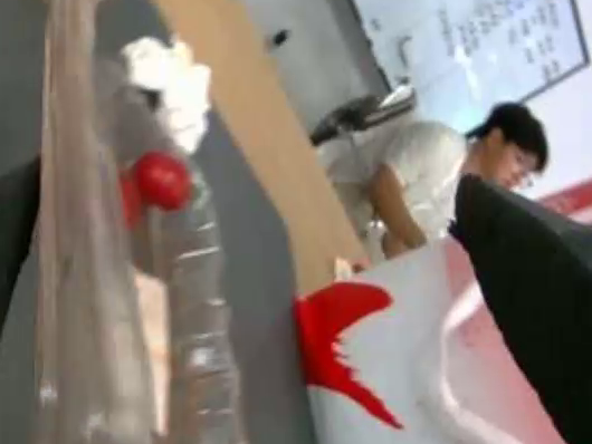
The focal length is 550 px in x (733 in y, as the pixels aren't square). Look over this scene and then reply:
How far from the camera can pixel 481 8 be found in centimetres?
295.3

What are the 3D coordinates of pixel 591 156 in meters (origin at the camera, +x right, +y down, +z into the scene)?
(1.622, -0.280, 3.307)

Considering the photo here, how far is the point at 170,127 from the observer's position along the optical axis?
328 mm

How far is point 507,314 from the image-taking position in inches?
4.56

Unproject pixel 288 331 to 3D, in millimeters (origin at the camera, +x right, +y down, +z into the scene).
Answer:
(-7, 64, 432)

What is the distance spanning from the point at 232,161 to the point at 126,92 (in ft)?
0.51

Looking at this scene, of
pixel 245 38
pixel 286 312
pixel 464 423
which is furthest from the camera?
pixel 245 38

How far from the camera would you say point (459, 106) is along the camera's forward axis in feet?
10.84

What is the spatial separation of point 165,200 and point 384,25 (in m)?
2.88

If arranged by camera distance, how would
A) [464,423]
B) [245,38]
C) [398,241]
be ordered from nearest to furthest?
[464,423], [245,38], [398,241]

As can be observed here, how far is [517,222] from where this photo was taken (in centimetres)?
11.1

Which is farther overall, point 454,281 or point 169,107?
point 454,281

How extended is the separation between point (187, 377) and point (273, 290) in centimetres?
18.9

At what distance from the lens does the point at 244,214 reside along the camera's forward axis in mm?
423

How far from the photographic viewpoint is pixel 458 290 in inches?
14.77

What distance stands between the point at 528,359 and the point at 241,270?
0.28 m

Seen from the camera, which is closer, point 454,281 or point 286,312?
point 454,281

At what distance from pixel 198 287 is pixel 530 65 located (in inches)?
124.86

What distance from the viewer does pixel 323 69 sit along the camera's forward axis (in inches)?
129.11

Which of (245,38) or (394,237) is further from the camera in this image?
(394,237)

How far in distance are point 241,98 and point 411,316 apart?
0.770ft

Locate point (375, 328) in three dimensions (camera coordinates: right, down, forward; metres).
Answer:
(0.055, 0.057, 0.407)

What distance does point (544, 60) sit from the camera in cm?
308.0
